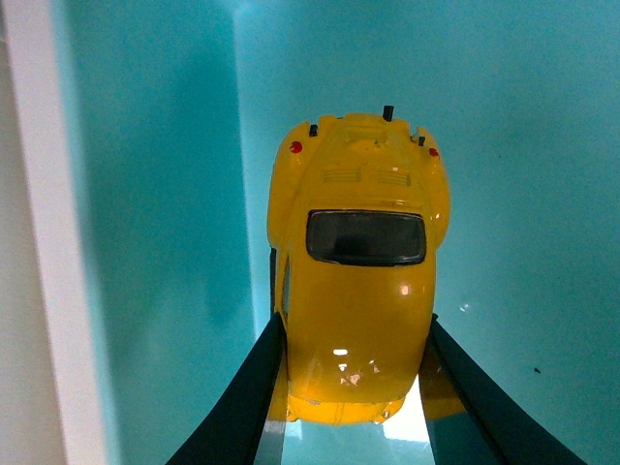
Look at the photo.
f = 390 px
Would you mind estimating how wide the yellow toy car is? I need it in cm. roughly 3.8 centimetres
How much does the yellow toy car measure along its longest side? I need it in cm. 7.4 centimetres end to end.
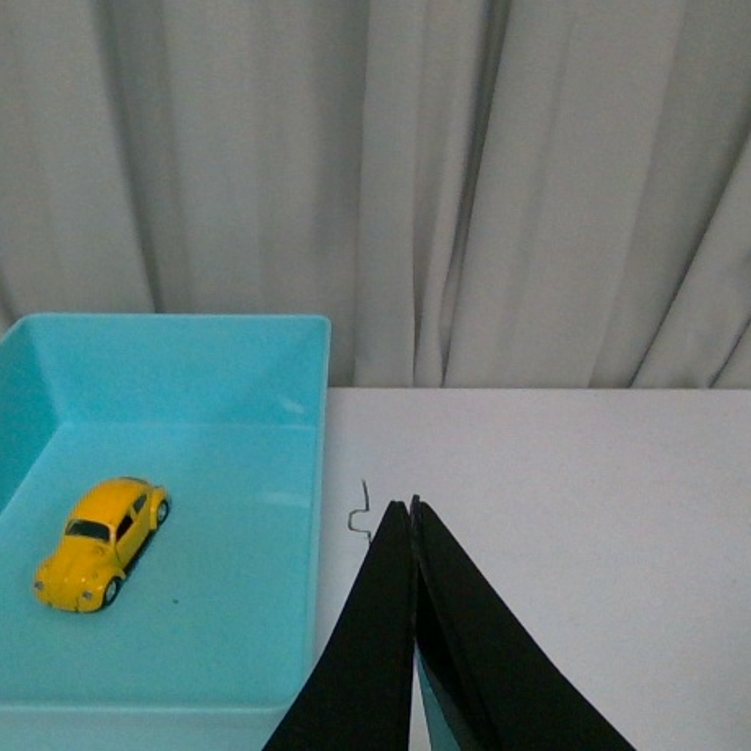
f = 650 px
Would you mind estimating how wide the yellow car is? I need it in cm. roughly 4.6 centimetres
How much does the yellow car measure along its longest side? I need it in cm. 9.0 centimetres end to end.
